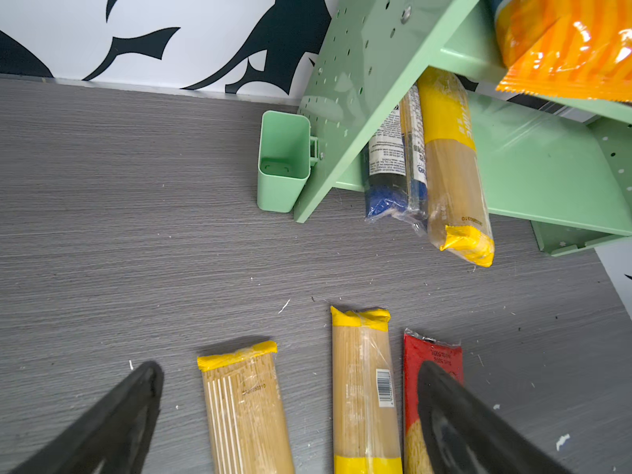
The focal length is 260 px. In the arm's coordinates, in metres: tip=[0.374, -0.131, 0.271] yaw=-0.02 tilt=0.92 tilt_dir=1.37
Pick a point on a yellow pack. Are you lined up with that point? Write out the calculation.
Yellow pack: pixel (577, 48)
Going straight down, the gripper lands at: (236, 364)
Gap right in the image ≈ 0.158 m
Gap up in the image ≈ 0.151 m
Image right, in the arm's axes = (cos(yaw), sin(yaw)) = (cos(-0.02), sin(-0.02)) = (1.000, -0.020)
Image up, in the arm's axes = (-sin(yaw), cos(yaw)) = (0.020, 1.000)
Move = gap right × image right + gap up × image up = 0.158 × (1.000, -0.020) + 0.151 × (0.020, 1.000) = (0.161, 0.148) m
Goal = tip + move = (0.374, -0.131) + (0.161, 0.148) = (0.535, 0.017) m
Length of the move = √(0.161² + 0.148²) = 0.219 m
Lined up (within 0.02 m)? 0.219 ≥ 0.02, so no
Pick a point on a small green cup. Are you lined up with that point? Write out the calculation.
Small green cup: pixel (285, 129)
Going straight down, the gripper lands at: (236, 364)
Gap right in the image ≈ 0.043 m
Gap up in the image ≈ 0.272 m
Image right, in the arm's axes = (cos(yaw), sin(yaw)) = (cos(-0.02), sin(-0.02)) = (1.000, -0.020)
Image up, in the arm's axes = (-sin(yaw), cos(yaw)) = (0.020, 1.000)
Move = gap right × image right + gap up × image up = 0.043 × (1.000, -0.020) + 0.272 × (0.020, 1.000) = (0.048, 0.271) m
Goal = tip + move = (0.374, -0.131) + (0.048, 0.271) = (0.422, 0.140) m
Length of the move = √(0.048² + 0.271²) = 0.275 m
Lined up (within 0.02 m)? 0.275 ≥ 0.02, so no
